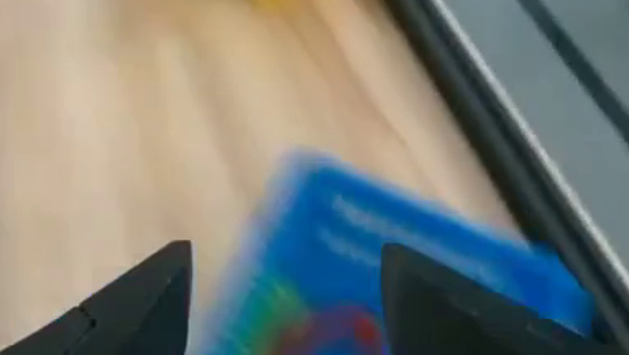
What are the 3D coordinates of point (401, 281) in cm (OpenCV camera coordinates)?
(1.5, 1.8, 9.7)

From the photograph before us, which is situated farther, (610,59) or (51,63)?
(610,59)

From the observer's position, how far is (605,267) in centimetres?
26.0

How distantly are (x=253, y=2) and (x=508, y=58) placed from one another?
134.2 cm

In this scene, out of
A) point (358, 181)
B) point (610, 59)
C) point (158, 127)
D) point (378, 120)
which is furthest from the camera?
point (610, 59)

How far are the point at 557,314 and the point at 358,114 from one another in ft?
0.47

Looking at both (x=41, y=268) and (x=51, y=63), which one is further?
(x=51, y=63)

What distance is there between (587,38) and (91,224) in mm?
1674

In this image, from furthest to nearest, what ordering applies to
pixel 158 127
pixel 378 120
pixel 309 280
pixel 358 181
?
pixel 378 120, pixel 158 127, pixel 309 280, pixel 358 181

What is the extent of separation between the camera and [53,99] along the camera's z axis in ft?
0.89

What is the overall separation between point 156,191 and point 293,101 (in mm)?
92

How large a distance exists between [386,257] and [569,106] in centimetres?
152.6

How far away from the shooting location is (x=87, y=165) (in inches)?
10.12

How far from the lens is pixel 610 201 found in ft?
4.41

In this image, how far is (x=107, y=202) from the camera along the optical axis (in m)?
0.25

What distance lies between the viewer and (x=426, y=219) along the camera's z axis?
21.6cm

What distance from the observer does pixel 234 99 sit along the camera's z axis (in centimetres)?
29.2

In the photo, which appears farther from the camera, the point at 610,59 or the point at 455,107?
the point at 610,59

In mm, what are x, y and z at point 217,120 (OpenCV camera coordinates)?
(-53, -31, 283)

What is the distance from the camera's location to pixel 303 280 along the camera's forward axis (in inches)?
9.18

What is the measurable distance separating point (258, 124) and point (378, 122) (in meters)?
0.07

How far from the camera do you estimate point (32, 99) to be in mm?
270

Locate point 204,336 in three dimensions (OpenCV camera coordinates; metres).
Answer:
(-0.048, 0.069, 0.228)
